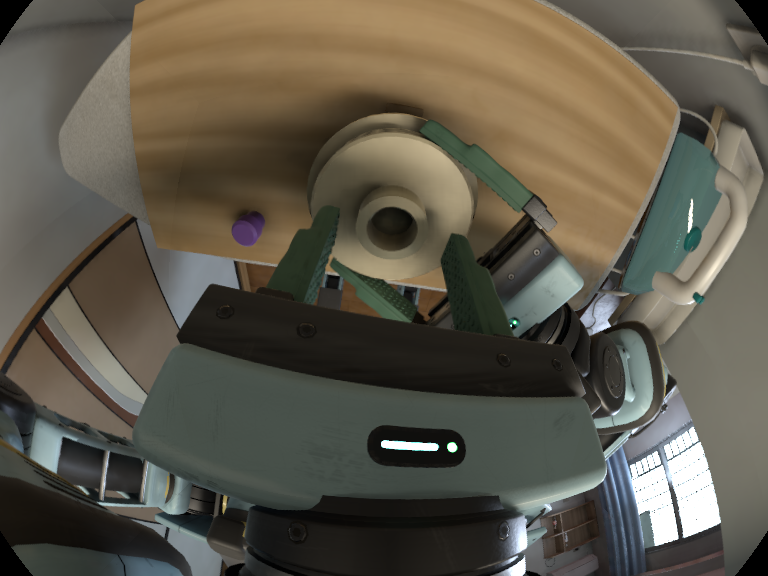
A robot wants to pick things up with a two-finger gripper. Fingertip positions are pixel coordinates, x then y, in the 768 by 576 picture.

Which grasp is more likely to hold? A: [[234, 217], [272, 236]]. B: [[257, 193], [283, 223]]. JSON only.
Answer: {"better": "A", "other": "slips"}

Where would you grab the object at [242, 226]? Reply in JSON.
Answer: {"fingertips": [[237, 206], [270, 237]]}

